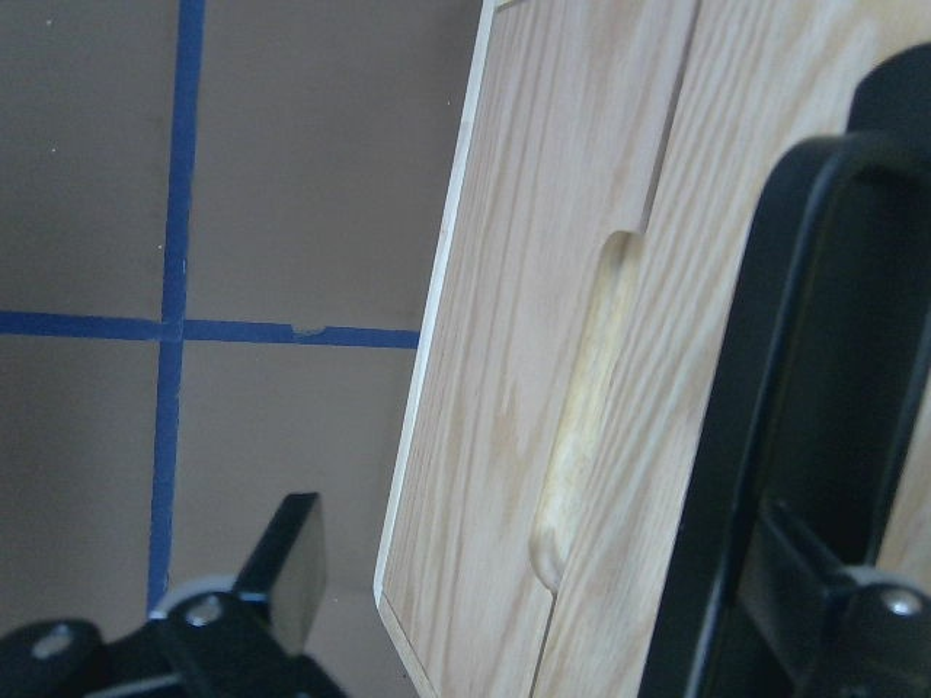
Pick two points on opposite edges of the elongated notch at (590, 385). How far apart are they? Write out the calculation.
Physical size ≈ 12.2 cm
Edges: (541, 580), (629, 232)
Size in the image = sqrt((629 - 541)^2 + (580 - 232)^2) = 359 px
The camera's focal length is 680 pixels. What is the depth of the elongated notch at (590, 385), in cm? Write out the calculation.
Distance = focal length * physical size / size in the image = 680 * 12.2 / 359 = 23.1 cm
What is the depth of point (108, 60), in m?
0.276
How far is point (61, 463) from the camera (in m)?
0.307
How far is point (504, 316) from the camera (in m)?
0.281
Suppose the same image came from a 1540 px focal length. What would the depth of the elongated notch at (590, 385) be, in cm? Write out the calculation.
Distance = focal length * physical size / size in the image = 1540 * 12.2 / 359 = 52.3 cm
